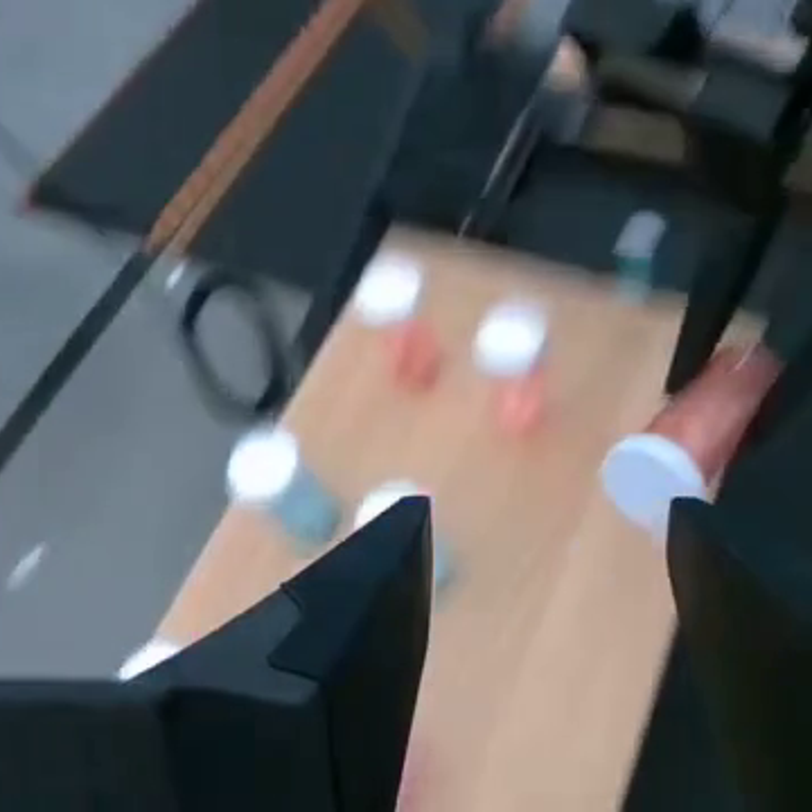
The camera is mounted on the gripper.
**Question:** Is the white cap at (648, 470) sitting left or right of the fingertips?
(A) right
(B) left
**Answer:** (A)

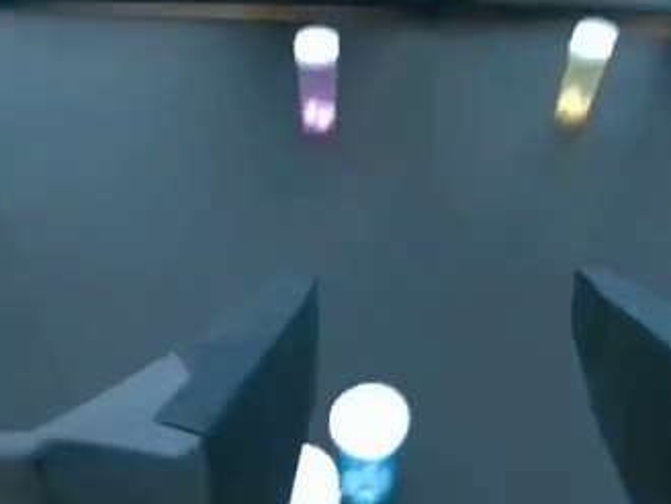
**Question:** Is the yellow bottle sitting left or right of the fingertips?
(A) left
(B) right
**Answer:** (B)

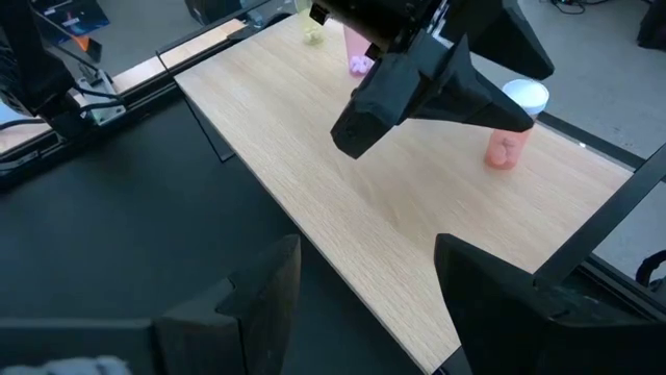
**Question:** Is the pink bottle at (528, 93) sitting left or right of the fingertips?
(A) right
(B) left
**Answer:** (A)

